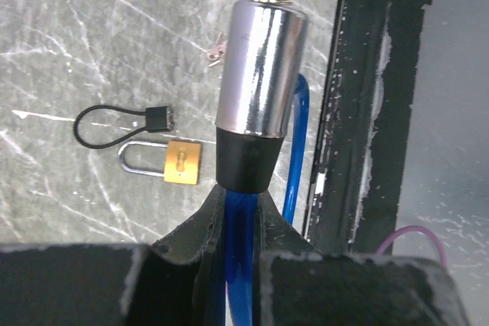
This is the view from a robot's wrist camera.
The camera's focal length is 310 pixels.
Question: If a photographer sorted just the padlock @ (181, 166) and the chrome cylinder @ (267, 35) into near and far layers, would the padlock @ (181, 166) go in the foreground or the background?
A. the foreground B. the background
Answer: B

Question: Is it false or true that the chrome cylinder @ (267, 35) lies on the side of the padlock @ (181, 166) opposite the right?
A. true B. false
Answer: B

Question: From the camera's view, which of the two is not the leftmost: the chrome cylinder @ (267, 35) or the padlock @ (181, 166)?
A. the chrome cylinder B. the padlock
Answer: A

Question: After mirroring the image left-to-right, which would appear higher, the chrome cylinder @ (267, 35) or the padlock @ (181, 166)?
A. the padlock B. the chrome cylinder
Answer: B

